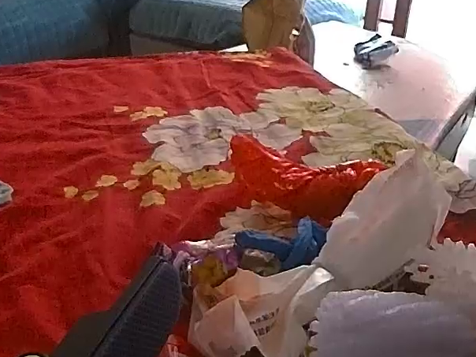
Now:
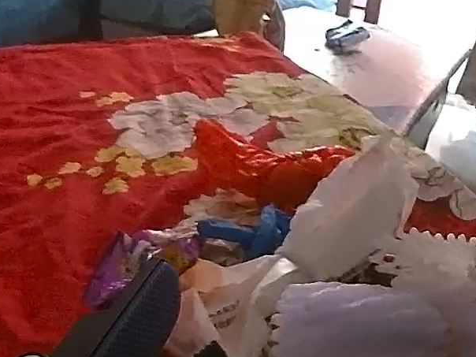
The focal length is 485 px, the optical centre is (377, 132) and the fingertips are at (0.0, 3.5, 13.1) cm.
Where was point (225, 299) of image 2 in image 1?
[264, 308]
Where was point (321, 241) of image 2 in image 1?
[356, 252]
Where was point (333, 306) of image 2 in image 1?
[369, 313]
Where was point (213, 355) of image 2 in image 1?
out of view
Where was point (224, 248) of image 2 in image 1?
[261, 259]
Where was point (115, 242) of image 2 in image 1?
[154, 253]
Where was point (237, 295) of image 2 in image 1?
[276, 303]
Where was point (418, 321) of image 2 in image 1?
[450, 329]
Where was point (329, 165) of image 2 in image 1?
[363, 179]
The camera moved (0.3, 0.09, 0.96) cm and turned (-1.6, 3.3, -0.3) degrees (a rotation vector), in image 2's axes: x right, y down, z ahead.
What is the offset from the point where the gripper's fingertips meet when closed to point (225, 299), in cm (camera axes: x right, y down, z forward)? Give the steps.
Match in image 1: (264, 308)
Lens distortion: too large to triangulate
Depth by eye ≈ 20.6 cm
Right of the camera ≈ -7.0 cm
Down from the camera ≈ 7.7 cm
Offset = (right, down, depth) - fingertips = (-7.0, 7.7, 20.6) - (0.0, 3.5, 13.1) = (-7.0, 4.2, 7.5) cm
Is that point where the fingertips would close? no
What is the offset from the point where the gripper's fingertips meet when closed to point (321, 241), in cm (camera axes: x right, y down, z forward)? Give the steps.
Match in image 1: (356, 252)
Lens distortion: small
Without the rotation = (356, 252) rotated by (1.6, -3.3, 0.3) degrees = (328, 238)
Parallax in x = 328 - 321 = 7 px, too small to triangulate
Depth by eye ≈ 24.8 cm
Right of the camera ≈ -3.0 cm
Down from the camera ≈ 5.7 cm
Offset = (right, down, depth) - fingertips = (-3.0, 5.7, 24.8) - (0.0, 3.5, 13.1) = (-3.0, 2.2, 11.7) cm
Is that point where the fingertips would close? no
